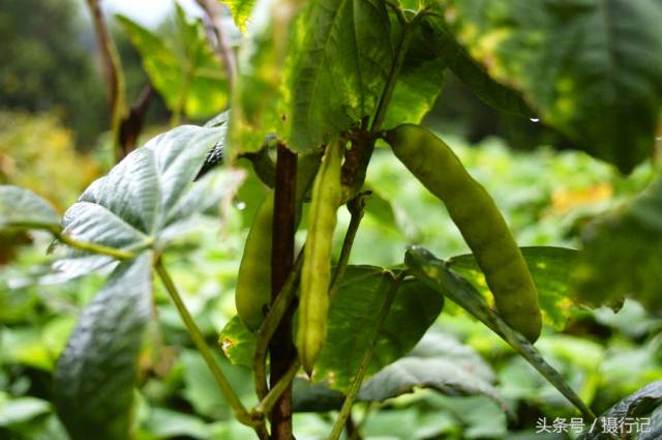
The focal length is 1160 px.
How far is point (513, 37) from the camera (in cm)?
42.6
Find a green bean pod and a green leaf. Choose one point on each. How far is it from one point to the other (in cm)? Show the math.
Green bean pod: pixel (320, 258), depth ≈ 48.7 cm
Green leaf: pixel (484, 315), depth ≈ 50.3 cm
Offset in the image plane ≈ 7.6 cm
Depth offset = 50.3 − 48.7 = 1.6 cm
Straight-line distance = √(offset in the image plane² + depth offset²) = √(7.6² + 1.6²) = 7.8 cm
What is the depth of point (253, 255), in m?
0.536
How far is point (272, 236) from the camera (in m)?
0.529
